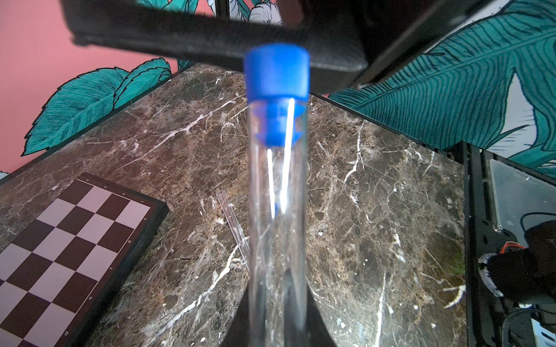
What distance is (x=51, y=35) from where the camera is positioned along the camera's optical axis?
307 mm

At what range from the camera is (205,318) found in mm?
254

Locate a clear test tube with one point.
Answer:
[276, 211]

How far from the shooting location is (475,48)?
0.39 metres

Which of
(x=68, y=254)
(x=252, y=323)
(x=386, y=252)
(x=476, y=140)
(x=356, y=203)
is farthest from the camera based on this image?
(x=476, y=140)

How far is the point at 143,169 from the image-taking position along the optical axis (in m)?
0.35

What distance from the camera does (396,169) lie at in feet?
1.42

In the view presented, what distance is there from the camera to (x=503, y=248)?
350 mm

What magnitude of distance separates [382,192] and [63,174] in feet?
1.90

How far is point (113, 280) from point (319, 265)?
0.28 m

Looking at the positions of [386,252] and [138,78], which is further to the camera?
[138,78]

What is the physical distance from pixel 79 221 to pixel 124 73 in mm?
330

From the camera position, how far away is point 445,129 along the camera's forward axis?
0.51 meters

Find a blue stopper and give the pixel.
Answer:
(276,72)

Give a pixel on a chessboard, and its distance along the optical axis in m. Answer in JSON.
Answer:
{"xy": [75, 240], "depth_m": 0.252}

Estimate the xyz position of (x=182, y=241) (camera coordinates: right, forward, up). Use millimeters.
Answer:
(-146, 297, -97)

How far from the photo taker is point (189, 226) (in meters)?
0.31

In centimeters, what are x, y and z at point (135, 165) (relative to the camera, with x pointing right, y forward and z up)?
(-26.1, 35.1, 1.4)

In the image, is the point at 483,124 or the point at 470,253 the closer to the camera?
the point at 470,253

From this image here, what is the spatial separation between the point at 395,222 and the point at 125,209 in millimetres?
445
